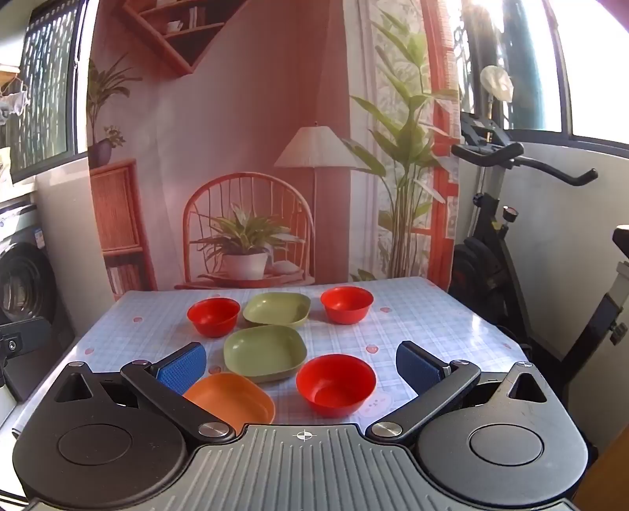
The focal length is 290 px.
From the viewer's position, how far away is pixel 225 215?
2.773 ft

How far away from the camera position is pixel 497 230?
32.21 inches

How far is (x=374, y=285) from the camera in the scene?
0.80 meters

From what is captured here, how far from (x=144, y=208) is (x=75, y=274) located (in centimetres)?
89.6

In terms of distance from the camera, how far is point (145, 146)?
736mm

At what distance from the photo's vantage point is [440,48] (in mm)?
666

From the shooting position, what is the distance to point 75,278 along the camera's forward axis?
1.27 m

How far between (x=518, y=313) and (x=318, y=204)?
2.338ft

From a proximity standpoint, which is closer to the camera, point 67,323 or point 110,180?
point 110,180

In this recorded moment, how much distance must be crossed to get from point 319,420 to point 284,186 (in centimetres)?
64.0

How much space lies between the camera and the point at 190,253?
2.904 ft

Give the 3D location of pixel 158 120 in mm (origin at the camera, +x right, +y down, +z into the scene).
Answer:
(-426, -457, 710)

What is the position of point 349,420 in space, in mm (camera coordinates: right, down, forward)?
(70, 214, 387)

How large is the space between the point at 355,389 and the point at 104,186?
0.92 m

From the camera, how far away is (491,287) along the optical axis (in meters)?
0.83

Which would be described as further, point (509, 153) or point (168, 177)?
point (168, 177)

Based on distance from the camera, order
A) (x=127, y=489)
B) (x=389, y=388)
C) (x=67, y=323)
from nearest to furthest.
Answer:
(x=127, y=489)
(x=389, y=388)
(x=67, y=323)

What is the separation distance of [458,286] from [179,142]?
3.656ft

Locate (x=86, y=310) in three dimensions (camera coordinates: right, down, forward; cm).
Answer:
(-123.7, 20.8, 134.8)

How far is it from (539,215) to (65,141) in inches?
89.63

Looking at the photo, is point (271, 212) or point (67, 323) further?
point (67, 323)

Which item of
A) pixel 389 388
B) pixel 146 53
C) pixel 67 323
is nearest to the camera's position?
pixel 389 388

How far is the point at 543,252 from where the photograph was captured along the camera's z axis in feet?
2.79
